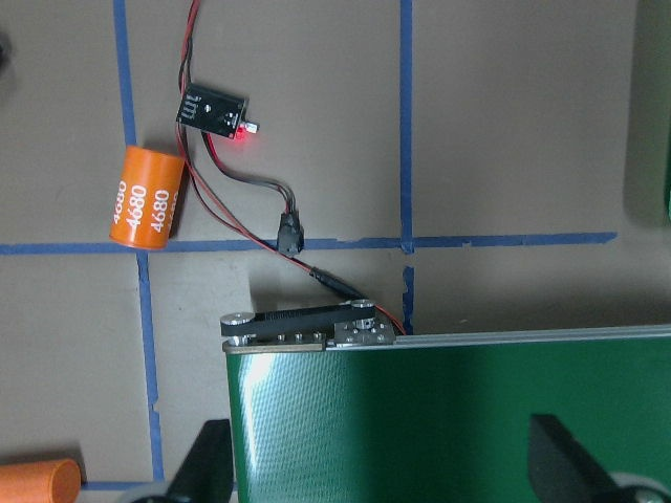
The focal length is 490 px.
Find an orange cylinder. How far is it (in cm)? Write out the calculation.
Pixel: (145, 203)
Opposite edges: (136, 246), (156, 152)
Size in the image = √((156 - 136)² + (246 - 152)²) = 96 px
Physical size ≈ 8.1 cm
Depth = focal length × physical size / size in the image = 490 × 8.1 / 96 = 41.3 cm
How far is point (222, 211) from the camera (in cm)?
43.7
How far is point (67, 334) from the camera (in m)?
0.46
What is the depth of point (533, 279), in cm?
44.3
